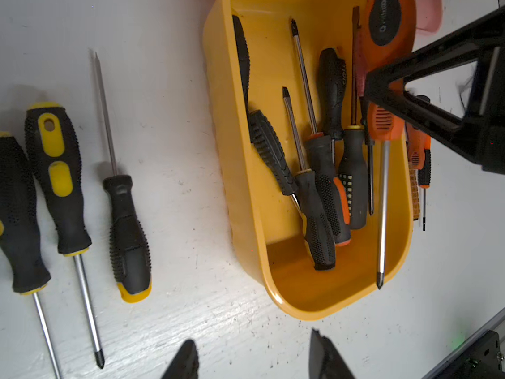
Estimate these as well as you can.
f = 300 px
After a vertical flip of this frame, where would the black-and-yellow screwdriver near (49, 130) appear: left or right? Left.
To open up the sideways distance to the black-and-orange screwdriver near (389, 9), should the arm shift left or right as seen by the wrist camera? Left.
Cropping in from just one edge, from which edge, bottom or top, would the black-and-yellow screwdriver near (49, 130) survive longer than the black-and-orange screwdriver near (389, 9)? Top.
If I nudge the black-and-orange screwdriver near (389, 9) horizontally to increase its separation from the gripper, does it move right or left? Right.
